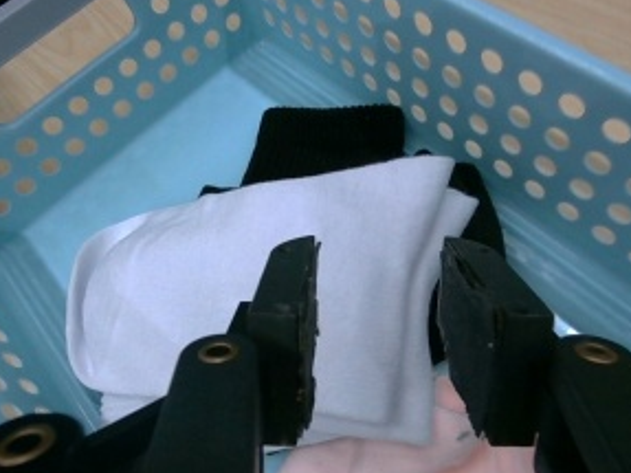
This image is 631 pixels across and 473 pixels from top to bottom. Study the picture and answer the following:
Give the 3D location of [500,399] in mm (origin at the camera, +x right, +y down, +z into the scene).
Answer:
(29, 26, 73)

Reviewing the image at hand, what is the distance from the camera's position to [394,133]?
8.36 inches

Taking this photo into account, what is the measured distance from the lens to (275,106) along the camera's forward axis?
0.843ft

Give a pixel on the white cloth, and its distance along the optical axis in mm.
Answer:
(236, 269), 175 mm

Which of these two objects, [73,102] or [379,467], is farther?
[73,102]

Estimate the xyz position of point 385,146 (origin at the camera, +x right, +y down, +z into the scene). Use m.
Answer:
(0.032, -0.040, 0.212)

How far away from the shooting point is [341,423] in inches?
5.84

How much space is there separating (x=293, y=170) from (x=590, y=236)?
124 millimetres

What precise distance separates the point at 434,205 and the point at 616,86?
62 millimetres

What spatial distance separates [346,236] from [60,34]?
27.8cm

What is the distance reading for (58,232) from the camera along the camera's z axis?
24.8 cm

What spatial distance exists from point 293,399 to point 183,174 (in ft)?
0.630

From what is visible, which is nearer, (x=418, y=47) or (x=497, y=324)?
(x=497, y=324)

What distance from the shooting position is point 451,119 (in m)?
0.194

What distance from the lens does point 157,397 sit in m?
0.174

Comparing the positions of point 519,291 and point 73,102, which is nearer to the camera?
point 519,291

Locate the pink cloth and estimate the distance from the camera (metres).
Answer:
[390, 471], 0.149 metres

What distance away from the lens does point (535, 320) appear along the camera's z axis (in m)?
0.070

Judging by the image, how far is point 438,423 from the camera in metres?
0.145
